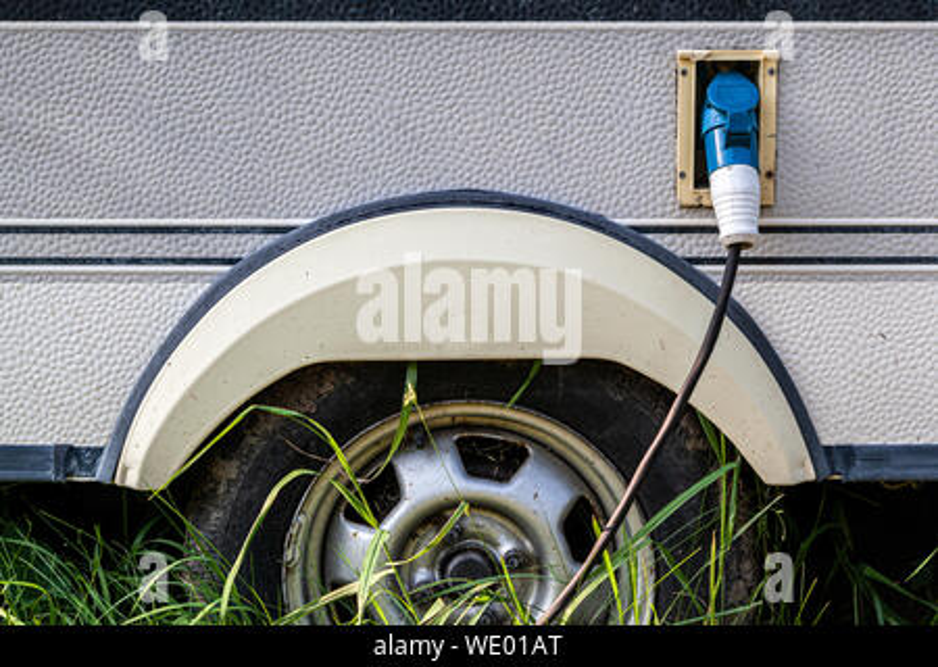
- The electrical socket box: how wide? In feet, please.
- 0.3 ft.
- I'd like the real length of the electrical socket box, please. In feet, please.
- 0.5 ft.
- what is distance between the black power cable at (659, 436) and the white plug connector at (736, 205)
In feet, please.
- 0.8 ft.
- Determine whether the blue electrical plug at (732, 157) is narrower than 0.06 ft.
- No.
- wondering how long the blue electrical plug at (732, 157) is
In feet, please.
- 0.5 ft.
